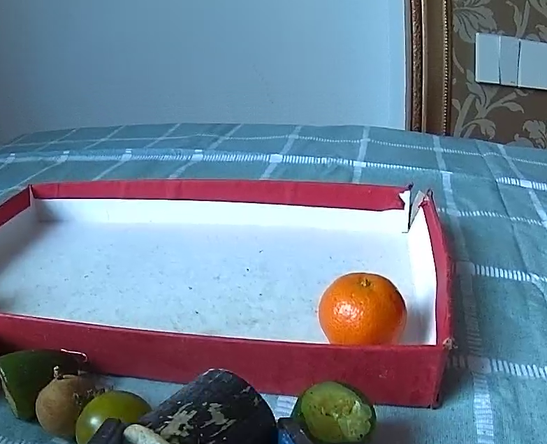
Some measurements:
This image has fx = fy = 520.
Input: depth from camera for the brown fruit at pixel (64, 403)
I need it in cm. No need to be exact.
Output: 19 cm or so.
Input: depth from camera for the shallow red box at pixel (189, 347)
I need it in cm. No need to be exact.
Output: 22 cm or so.
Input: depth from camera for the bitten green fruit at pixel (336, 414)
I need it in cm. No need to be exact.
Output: 18 cm or so.
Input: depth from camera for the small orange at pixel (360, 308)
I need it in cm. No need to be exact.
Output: 24 cm or so.
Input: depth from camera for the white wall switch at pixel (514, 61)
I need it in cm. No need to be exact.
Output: 85 cm or so.
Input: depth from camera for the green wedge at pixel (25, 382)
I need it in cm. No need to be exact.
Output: 20 cm or so.
